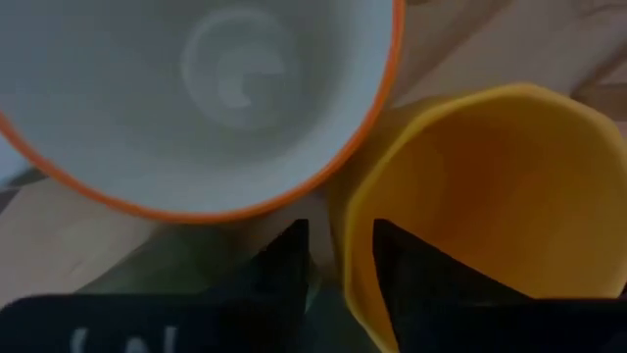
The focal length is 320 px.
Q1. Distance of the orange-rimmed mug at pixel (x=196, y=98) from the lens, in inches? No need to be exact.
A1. It's roughly 6 inches from the lens.

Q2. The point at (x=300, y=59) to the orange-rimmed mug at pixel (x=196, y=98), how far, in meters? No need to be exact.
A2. 0.06 meters

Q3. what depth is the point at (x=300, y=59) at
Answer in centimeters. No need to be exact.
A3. It's about 16 centimeters away.

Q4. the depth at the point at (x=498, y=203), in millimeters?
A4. Maybe 136 millimeters.

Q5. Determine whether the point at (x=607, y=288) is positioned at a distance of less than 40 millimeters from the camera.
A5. No.

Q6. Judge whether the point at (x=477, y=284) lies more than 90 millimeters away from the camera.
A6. No.

